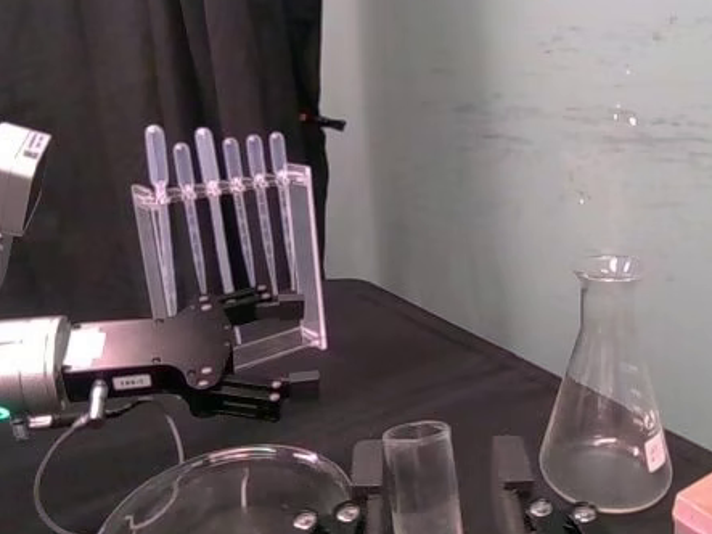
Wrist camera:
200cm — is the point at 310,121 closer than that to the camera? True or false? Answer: true
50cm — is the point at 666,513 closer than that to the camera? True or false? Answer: true
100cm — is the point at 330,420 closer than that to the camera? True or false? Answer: true
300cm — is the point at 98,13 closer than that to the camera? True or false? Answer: true
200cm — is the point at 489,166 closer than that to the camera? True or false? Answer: true
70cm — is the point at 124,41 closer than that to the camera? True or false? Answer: false
